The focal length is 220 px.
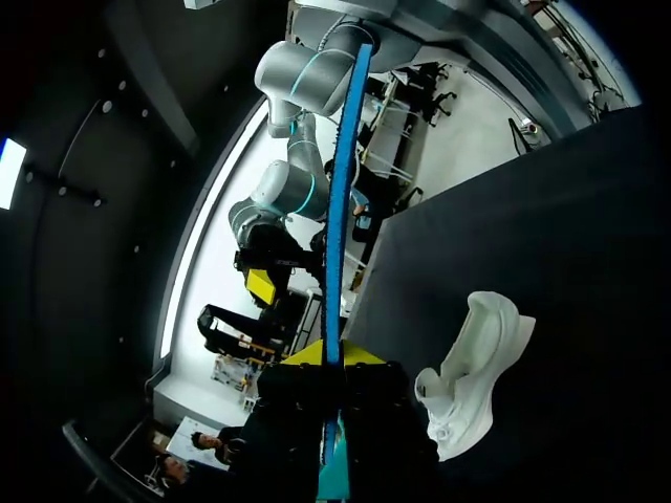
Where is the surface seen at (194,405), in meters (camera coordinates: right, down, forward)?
(-2.093, 2.229, 2.275)

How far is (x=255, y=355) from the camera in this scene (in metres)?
2.38

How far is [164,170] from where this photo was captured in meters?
2.23

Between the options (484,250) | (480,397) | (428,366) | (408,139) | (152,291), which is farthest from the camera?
(408,139)

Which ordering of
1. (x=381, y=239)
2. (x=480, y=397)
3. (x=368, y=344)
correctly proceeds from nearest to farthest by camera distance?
(x=480, y=397)
(x=368, y=344)
(x=381, y=239)

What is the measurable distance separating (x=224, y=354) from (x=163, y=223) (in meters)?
1.95

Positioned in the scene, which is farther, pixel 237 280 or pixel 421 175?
pixel 237 280

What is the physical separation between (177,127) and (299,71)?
2494 millimetres

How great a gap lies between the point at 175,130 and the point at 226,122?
1058 mm

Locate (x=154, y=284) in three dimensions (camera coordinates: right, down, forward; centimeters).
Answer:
(-249.7, 38.7, 233.1)

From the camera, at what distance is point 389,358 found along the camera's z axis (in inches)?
22.13

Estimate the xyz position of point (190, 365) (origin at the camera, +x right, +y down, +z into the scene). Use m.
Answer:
(-2.332, 1.764, 2.733)

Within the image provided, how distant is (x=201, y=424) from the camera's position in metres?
2.04

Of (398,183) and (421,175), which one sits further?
(398,183)

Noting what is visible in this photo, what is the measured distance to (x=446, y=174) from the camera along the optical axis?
198.3 centimetres

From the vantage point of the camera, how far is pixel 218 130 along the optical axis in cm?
253.9

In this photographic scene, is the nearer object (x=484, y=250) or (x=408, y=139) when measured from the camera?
(x=484, y=250)

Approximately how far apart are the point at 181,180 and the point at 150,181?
49.0 centimetres

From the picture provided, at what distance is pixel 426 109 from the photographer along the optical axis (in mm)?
2569

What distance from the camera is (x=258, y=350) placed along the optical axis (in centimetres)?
242.6

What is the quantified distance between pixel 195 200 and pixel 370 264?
103.73 inches

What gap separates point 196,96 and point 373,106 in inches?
115.03

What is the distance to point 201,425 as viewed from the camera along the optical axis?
2.02m
